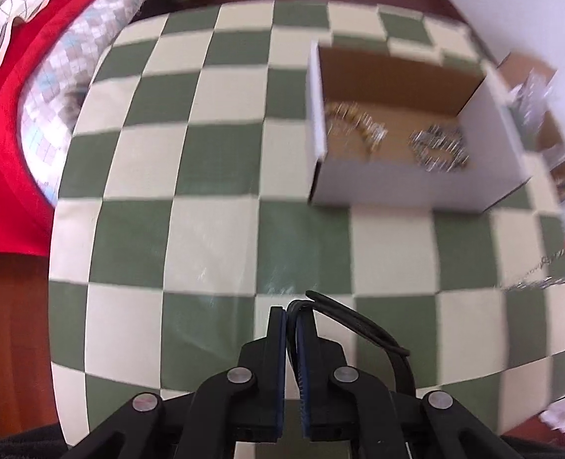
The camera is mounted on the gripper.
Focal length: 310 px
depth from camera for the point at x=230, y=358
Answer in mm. 209 mm
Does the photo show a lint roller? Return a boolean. false
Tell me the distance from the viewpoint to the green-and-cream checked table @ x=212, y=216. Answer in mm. 243 mm
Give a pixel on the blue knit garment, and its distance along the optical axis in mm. blue knit garment not found
